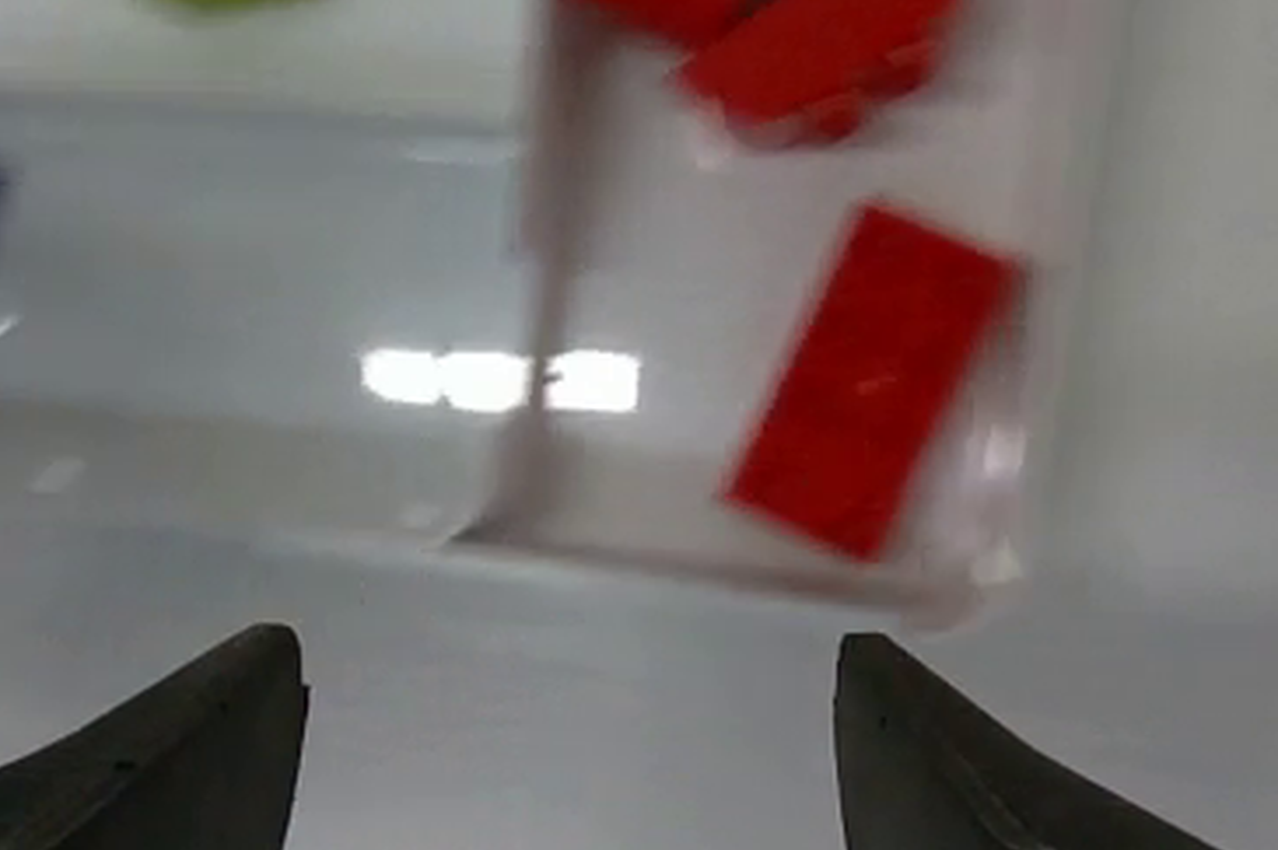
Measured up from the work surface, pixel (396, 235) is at 0 centimeters.
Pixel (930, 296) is 2 centimeters above the work surface.
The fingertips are 13 centimeters off the work surface.
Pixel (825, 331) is 2 centimeters above the work surface.
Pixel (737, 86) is 3 centimeters above the work surface.
